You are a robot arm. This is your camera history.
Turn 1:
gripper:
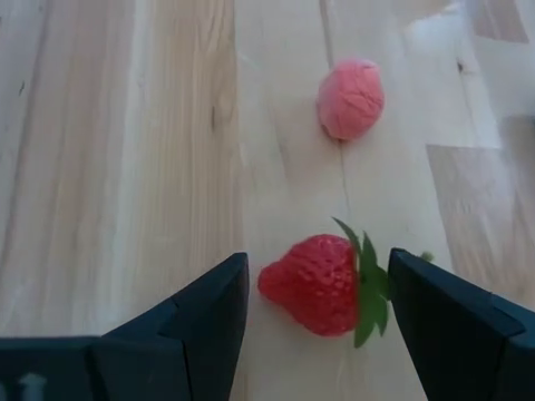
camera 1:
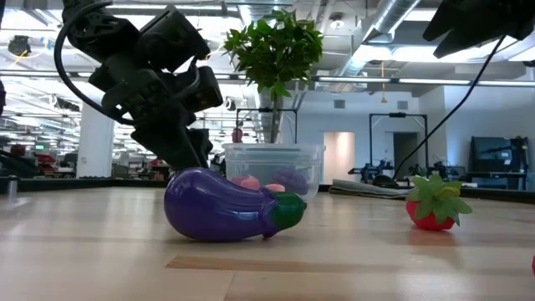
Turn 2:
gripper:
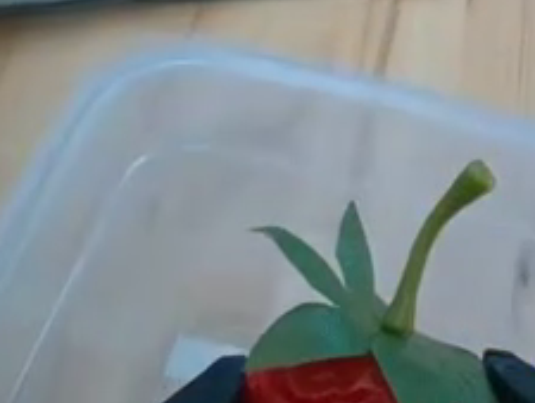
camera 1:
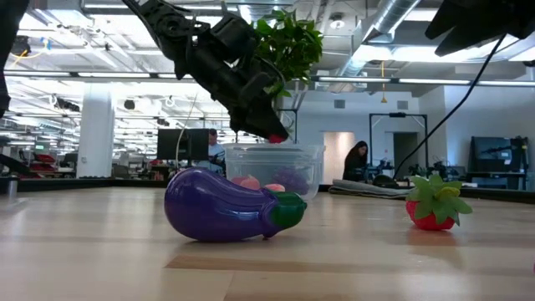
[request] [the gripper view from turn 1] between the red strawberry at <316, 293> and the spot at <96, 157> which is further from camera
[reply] The spot at <96, 157>.
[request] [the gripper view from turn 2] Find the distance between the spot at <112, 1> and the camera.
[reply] 28.9 cm.
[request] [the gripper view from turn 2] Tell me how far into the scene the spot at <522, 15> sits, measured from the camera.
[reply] 29.3 cm.
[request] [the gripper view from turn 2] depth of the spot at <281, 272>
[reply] 23.0 cm.
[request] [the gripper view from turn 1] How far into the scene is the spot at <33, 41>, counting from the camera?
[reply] 14.6 cm.
